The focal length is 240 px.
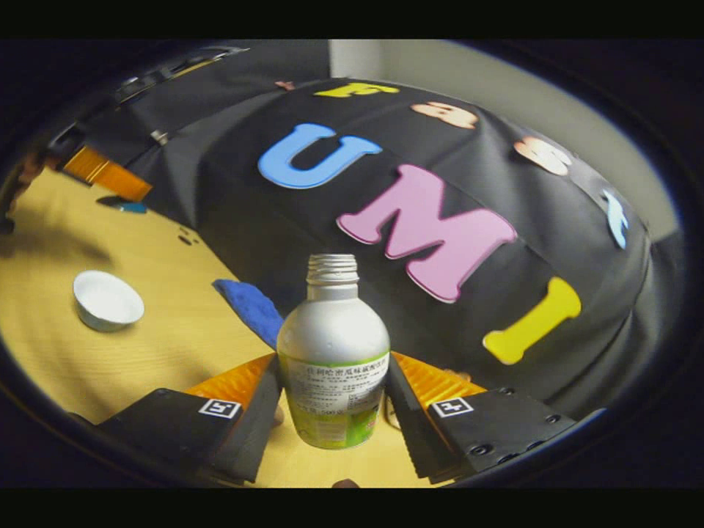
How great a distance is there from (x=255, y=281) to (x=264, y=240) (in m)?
0.12

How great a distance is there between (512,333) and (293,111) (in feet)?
2.87

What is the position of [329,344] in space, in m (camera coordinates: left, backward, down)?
(0.009, -0.097, 0.040)

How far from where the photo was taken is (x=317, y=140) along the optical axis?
0.57 m

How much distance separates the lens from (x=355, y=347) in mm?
98

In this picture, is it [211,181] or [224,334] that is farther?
[211,181]

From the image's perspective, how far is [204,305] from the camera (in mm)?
330

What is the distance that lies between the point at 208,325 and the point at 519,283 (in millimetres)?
621

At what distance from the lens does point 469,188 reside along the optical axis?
49.1 centimetres

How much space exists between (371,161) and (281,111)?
1.074ft

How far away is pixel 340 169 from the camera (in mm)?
543

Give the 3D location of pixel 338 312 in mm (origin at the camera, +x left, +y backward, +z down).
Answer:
(6, -107, 25)

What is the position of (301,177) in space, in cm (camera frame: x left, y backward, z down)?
(12.7, -55.4, -25.3)

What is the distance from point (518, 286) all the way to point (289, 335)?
531mm

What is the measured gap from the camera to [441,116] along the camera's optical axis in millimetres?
540

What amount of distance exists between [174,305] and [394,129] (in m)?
0.69

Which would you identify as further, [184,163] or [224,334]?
[184,163]

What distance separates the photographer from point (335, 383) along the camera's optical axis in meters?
0.10

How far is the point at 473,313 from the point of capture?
0.45 m

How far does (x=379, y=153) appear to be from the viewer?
540mm

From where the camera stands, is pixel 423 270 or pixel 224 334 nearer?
pixel 224 334
